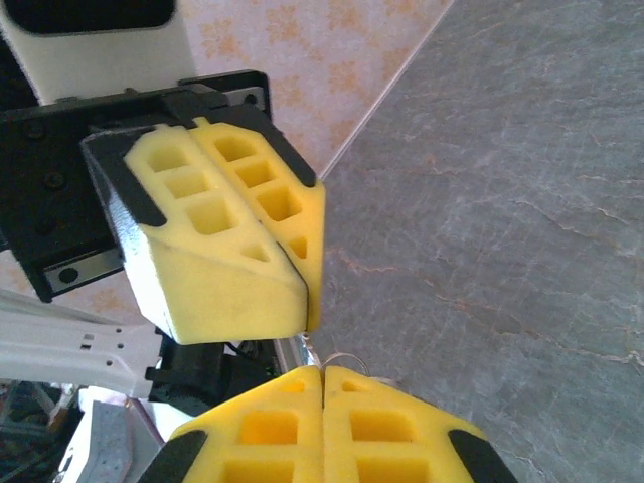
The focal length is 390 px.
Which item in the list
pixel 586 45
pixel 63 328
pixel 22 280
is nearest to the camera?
pixel 586 45

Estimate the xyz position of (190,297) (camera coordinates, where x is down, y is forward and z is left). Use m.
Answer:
(0.013, 0.088, 0.030)

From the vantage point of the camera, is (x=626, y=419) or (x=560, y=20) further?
(x=560, y=20)

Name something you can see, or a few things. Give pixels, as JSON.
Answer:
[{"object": "thin wire key ring", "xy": [353, 356]}]

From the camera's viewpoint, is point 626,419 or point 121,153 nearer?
point 121,153

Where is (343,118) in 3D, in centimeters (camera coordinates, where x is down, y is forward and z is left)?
(-20.8, 68.1, -3.0)

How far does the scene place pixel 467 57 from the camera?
1.526 ft

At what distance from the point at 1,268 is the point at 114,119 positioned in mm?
716

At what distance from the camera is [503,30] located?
43.6 centimetres

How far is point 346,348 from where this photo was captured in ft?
1.372

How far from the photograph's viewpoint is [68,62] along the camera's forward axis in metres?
0.115

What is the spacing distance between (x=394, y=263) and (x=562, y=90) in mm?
220

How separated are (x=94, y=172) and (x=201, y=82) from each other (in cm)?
6.3

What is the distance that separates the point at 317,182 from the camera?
0.111 metres

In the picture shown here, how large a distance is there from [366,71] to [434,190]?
0.330 metres

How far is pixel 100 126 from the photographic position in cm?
11.1

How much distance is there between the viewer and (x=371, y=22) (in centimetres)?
61.5

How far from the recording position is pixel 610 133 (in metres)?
0.295
